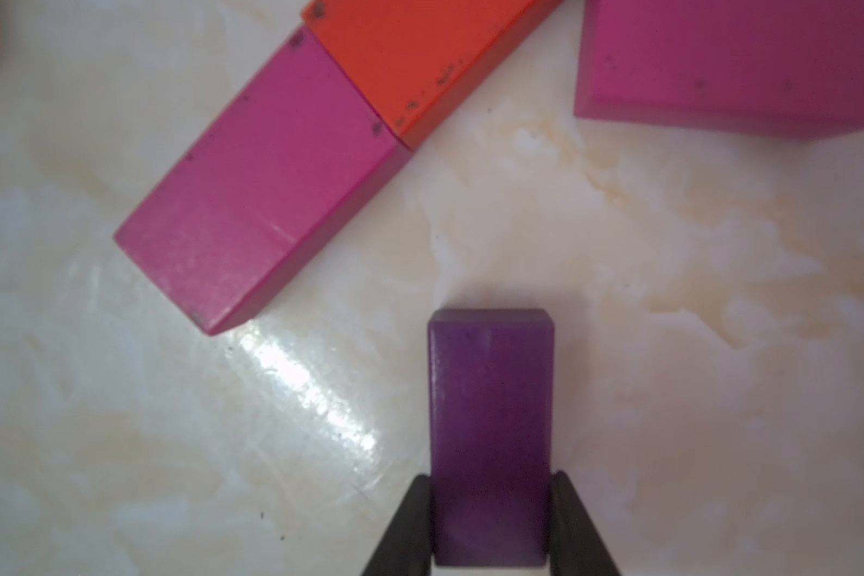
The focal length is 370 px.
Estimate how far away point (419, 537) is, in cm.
7.6
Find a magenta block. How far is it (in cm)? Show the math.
Location: (297, 153)
Endpoints: (161, 289), (357, 90)
Size in the image = √((357 − 161)² + (289 − 90)²) = 279 px
Physical size ≈ 6.0 cm
Distance = focal length × physical size ÷ size in the image = 370 × 6.0 ÷ 279 = 8.0 cm
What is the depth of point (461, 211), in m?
0.09
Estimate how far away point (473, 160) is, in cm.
8.9
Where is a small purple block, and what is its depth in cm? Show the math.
Location: (492, 348)
Endpoints: (431, 438), (550, 438)
Size in the image = 550 − 431 = 119 px
Physical size ≈ 2.7 cm
Distance = focal length × physical size ÷ size in the image = 370 × 2.7 ÷ 119 = 8.4 cm
